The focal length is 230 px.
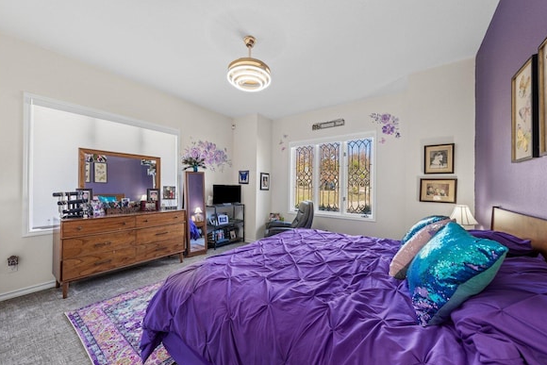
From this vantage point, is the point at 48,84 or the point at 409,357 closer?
the point at 409,357

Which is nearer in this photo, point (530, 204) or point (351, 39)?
point (530, 204)

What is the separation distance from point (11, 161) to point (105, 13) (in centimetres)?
187

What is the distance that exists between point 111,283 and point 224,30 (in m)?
3.12

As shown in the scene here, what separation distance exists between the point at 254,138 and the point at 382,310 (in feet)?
13.3

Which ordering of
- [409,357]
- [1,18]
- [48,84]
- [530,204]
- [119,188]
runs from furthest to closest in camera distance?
1. [119,188]
2. [48,84]
3. [1,18]
4. [530,204]
5. [409,357]

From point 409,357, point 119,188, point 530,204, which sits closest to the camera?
point 409,357

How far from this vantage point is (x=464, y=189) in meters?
2.77

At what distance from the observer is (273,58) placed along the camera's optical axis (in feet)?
9.09

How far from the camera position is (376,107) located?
12.5ft

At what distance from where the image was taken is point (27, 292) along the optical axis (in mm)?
2545

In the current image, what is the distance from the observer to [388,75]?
10.3ft

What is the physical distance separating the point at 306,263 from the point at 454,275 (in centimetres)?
96

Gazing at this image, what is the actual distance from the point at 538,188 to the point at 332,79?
8.40ft

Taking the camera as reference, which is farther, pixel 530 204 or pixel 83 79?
pixel 83 79

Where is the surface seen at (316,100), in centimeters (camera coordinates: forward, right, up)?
(404, 75, 143)

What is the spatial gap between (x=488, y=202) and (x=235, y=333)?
2579 millimetres

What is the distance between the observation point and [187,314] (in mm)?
1316

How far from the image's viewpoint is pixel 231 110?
4.62 meters

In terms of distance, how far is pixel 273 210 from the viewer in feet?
16.6

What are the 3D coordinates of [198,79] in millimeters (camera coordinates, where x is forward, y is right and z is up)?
(3332, -1065, 1466)

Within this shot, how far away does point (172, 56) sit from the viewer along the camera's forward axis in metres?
2.77

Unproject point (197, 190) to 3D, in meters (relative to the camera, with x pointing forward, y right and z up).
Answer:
(4.14, -1.35, -0.15)
